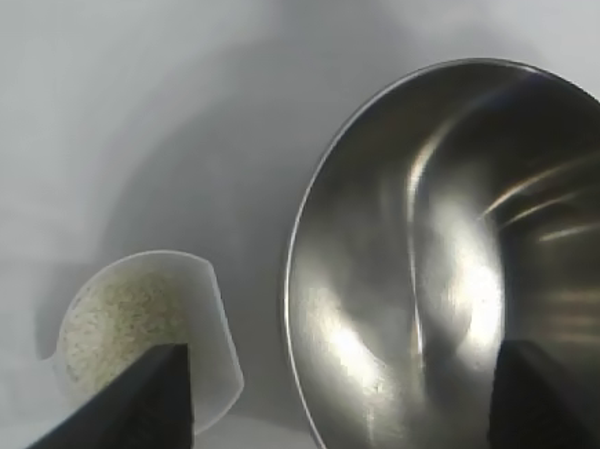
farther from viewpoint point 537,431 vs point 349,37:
point 349,37
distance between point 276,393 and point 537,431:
28 centimetres
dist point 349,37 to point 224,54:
8 centimetres
